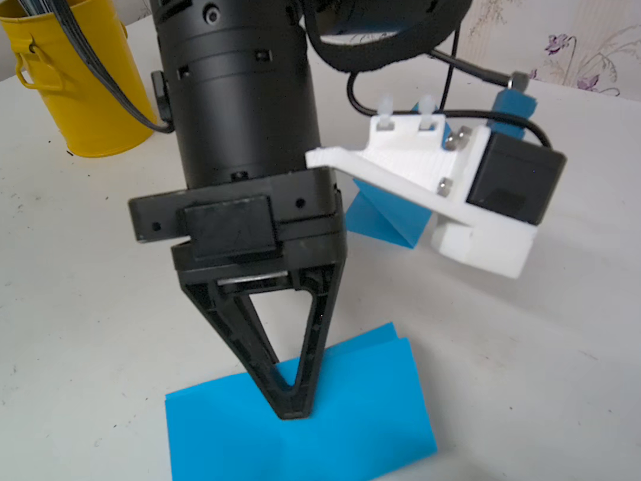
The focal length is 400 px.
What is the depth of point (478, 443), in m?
0.190
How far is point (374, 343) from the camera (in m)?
0.193
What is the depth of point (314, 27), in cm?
15.0
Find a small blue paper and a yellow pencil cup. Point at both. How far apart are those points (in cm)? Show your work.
Small blue paper: at (241, 452), depth ≈ 18.3 cm
Yellow pencil cup: at (99, 129), depth ≈ 37.0 cm
Offset in the image plane ≈ 26.0 cm
Depth offset = 37.0 − 18.3 = 18.7 cm
Distance = √(offset in the image plane² + depth offset²) = √(26.0² + 18.7²) = 32.0 cm
